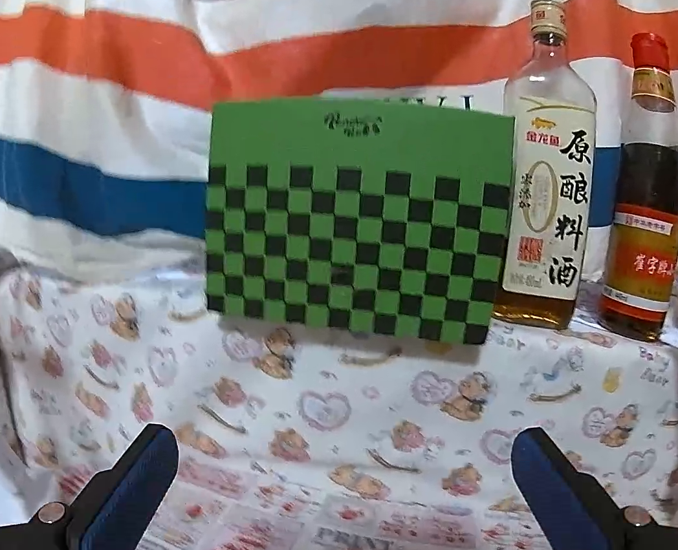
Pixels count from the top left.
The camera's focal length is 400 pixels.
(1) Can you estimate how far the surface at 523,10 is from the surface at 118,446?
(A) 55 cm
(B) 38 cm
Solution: (A)
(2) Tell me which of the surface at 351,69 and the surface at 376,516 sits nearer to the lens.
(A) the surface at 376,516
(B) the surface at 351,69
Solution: (A)
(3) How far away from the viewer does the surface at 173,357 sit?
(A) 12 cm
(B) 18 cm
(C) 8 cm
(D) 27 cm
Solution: (D)
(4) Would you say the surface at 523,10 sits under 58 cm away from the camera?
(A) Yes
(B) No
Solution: (A)
